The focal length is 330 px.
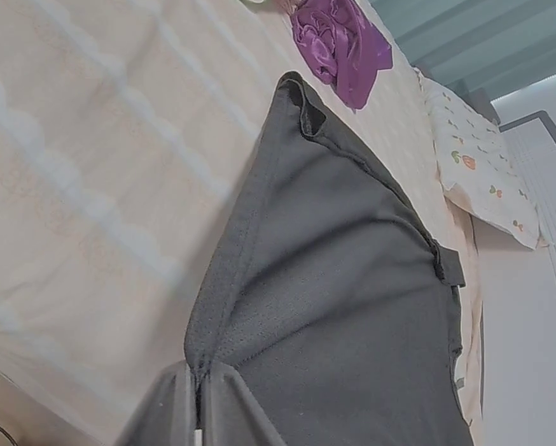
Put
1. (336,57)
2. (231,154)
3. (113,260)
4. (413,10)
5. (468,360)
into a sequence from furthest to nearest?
(413,10) > (468,360) > (336,57) > (231,154) > (113,260)

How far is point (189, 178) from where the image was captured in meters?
0.21

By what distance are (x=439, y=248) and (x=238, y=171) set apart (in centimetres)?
47.9

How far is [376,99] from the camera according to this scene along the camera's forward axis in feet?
2.06

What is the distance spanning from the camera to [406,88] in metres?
0.94

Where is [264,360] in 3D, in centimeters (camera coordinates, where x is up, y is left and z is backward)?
(-9.4, 0.6, -22.0)

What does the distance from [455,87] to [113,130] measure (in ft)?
6.17

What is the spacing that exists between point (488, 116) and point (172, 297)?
1.67 meters

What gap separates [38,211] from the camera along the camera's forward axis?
12.8 cm

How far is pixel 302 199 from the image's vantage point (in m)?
0.29

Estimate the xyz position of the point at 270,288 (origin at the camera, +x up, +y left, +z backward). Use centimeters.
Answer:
(-4.6, 0.5, -23.6)

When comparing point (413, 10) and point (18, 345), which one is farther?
point (413, 10)

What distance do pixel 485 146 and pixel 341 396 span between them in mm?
1086

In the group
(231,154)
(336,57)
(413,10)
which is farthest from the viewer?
(413,10)

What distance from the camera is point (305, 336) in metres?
0.26

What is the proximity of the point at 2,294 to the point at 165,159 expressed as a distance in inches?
4.83

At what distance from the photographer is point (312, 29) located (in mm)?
417

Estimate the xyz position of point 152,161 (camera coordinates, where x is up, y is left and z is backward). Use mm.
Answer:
(37, 75, -187)

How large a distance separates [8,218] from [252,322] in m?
0.16

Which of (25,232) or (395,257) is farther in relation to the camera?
(395,257)

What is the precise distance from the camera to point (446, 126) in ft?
3.27

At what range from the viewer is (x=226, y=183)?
235mm

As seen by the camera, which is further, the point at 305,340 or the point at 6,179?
the point at 305,340
